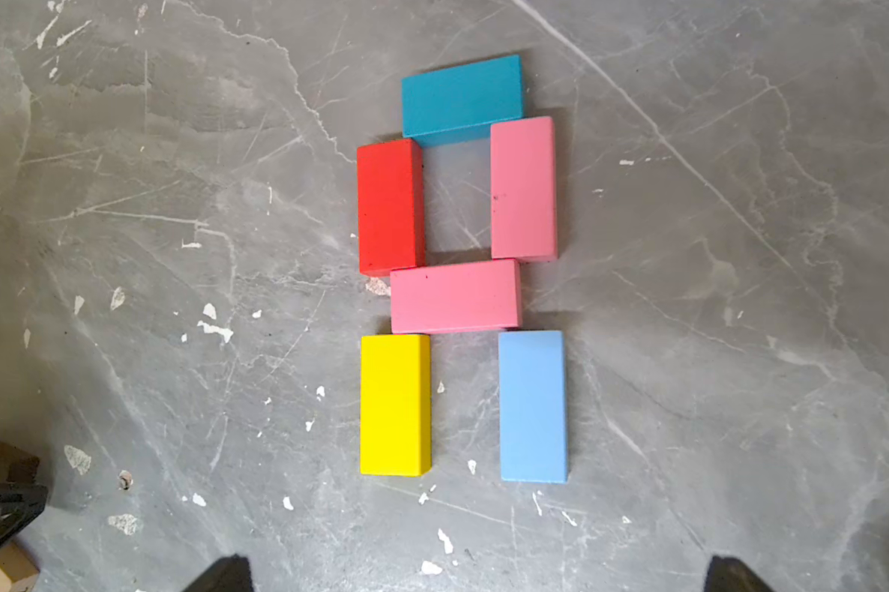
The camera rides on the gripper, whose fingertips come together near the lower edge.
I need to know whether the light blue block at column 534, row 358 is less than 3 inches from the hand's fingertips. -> No
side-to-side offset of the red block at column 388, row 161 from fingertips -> 1.6 inches left
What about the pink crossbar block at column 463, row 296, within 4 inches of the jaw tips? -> No
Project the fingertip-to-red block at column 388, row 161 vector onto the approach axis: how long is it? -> Roughly 7.4 inches
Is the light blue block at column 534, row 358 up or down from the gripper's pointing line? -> Down
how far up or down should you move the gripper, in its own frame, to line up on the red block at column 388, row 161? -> 1.3 inches up
